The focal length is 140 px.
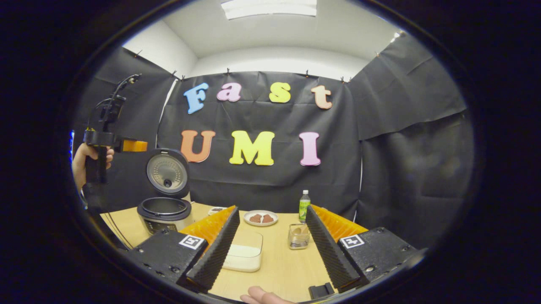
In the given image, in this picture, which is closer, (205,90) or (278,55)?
(205,90)

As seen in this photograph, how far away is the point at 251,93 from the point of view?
3.664ft

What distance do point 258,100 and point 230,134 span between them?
426 millimetres

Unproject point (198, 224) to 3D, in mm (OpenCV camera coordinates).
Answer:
(-64, 69, 91)

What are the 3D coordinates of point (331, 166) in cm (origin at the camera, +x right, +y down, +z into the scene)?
(48.4, 10.0, 101.0)

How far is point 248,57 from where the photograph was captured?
1.295m

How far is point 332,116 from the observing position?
41.79 inches

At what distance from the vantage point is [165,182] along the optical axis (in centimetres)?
47.2

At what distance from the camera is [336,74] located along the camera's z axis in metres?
1.198

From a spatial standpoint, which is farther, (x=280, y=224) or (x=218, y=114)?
(x=218, y=114)

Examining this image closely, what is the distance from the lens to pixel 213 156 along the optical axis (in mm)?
995

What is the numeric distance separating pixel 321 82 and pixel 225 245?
154.1 cm

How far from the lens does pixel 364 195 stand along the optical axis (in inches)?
34.24

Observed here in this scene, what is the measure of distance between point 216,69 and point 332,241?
181.4 cm

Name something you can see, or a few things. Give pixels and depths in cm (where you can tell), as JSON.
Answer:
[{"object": "chopstick holder", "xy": [298, 236], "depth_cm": 40.5}, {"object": "green bottle", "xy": [304, 206]}, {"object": "plate", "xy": [260, 218], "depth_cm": 72.1}, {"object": "table", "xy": [279, 262]}]

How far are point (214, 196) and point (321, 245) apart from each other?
102.5cm

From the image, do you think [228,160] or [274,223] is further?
[228,160]

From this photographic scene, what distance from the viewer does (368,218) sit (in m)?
0.740
